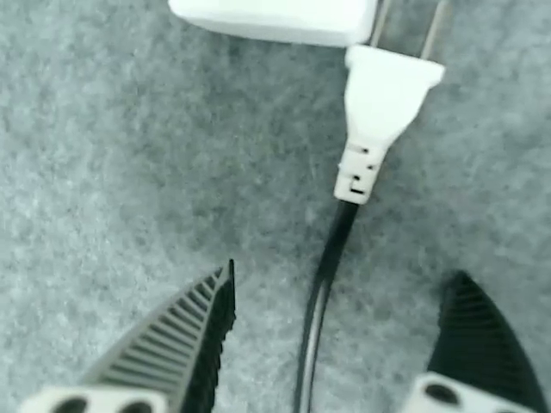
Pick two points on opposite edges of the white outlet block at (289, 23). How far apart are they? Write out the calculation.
Physical size ≈ 4.8 cm
Edge pixels: (190, 23), (373, 23)
Size in pixels = 373 − 190 = 183 px
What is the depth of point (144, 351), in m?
0.086
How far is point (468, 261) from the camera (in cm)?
11.3
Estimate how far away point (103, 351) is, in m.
0.146
